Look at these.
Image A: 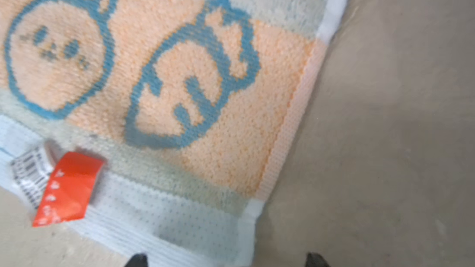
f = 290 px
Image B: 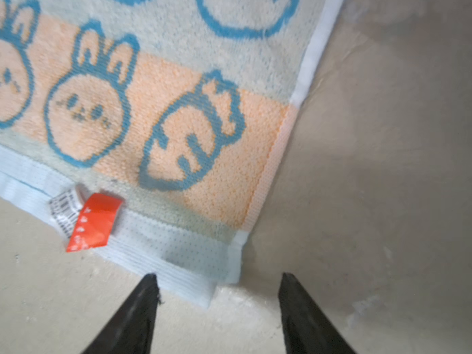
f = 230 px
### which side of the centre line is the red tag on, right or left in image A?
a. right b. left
b. left

